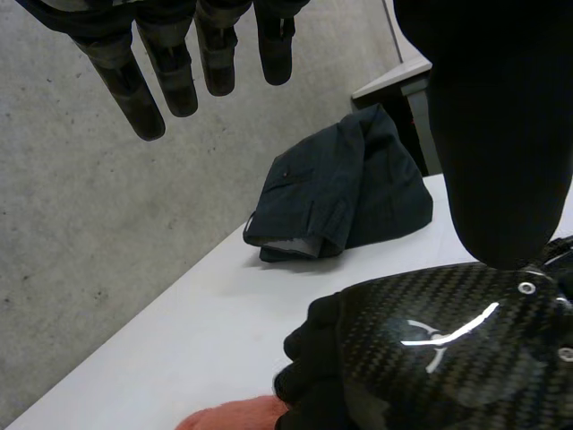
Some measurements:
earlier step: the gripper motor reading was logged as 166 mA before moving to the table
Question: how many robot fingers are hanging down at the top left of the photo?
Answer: there are four dark fingers hanging down at the top left.

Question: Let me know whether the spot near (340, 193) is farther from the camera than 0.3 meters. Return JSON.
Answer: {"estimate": true}

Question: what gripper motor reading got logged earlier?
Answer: the logged gripper motor reading was 166 mA.

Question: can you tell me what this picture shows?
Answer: a tilted view past black robot fingers shows a white table with a folded dark cloth item, a bit of reddish fabric and a glossy carbon-fibre robot hand, with a grey concrete-looking wall behind.

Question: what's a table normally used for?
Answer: it's normally used for putting things on or working at.

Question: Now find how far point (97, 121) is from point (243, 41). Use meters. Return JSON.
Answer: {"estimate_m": 0.585}

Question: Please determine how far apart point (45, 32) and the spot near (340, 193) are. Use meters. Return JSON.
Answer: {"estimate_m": 0.601}

